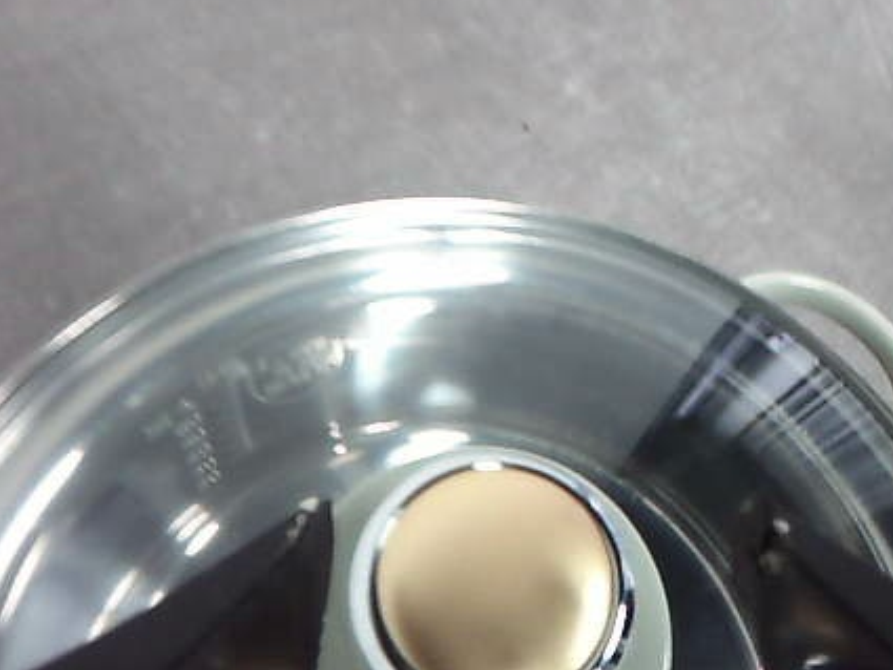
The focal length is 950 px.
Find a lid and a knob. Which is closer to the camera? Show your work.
Lid: at (227, 400), depth ≈ 24.3 cm
Knob: at (492, 593), depth ≈ 15.0 cm
Depths: 15.0 < 24.3
Closer to the camera: knob
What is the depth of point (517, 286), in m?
0.261
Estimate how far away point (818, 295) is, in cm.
28.5
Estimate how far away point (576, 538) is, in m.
0.157
